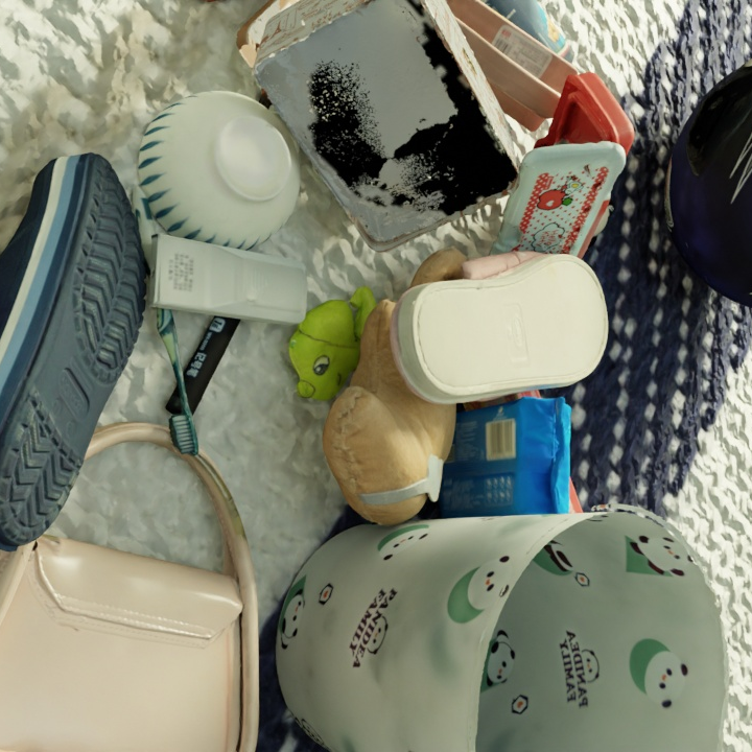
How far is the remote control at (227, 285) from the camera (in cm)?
67.2
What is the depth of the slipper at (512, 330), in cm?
73.0
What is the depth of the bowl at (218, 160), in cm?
67.9
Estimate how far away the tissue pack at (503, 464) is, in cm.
75.8
